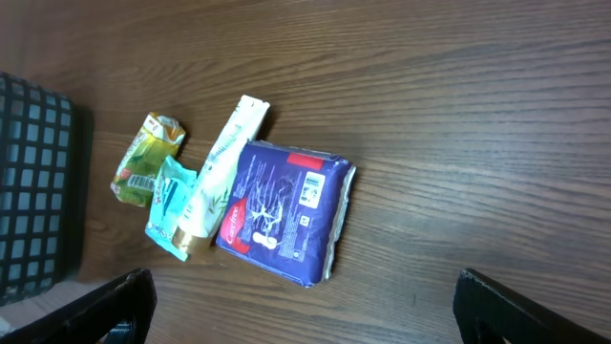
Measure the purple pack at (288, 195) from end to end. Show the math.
Real size ~ 12.7 cm
Opposite edges: (270, 270), (300, 149)
Apparent size = sqrt((300 - 270)**2 + (270 - 149)**2) = 125 px
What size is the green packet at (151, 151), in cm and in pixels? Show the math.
Real size ~ 13.4 cm
Opposite edges: (125, 202), (169, 118)
Apparent size = sqrt((169 - 125)**2 + (202 - 118)**2) = 95 px
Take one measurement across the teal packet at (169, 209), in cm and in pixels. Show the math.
Real size ~ 12.6 cm
Opposite edges: (165, 248), (175, 161)
Apparent size = sqrt((175 - 165)**2 + (248 - 161)**2) = 88 px
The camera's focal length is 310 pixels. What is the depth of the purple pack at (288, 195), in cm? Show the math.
Distance = focal length * real size / apparent size = 310 * 12.7 / 125 = 31.5 cm
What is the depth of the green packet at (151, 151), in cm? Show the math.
Distance = focal length * real size / apparent size = 310 * 13.4 / 95 = 43.7 cm
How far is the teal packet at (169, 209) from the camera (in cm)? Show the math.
Distance = focal length * real size / apparent size = 310 * 12.6 / 88 = 44.4 cm
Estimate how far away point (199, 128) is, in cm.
45.9
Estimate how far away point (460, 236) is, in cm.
28.9
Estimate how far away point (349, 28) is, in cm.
36.5
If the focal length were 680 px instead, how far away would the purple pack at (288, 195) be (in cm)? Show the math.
Distance = focal length * real size / apparent size = 680 * 12.7 / 125 = 69.1 cm
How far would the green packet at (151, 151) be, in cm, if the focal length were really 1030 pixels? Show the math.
Distance = focal length * real size / apparent size = 1030 * 13.4 / 95 = 145.3 cm
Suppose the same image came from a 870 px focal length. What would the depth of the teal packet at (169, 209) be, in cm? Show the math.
Distance = focal length * real size / apparent size = 870 * 12.6 / 88 = 124.6 cm
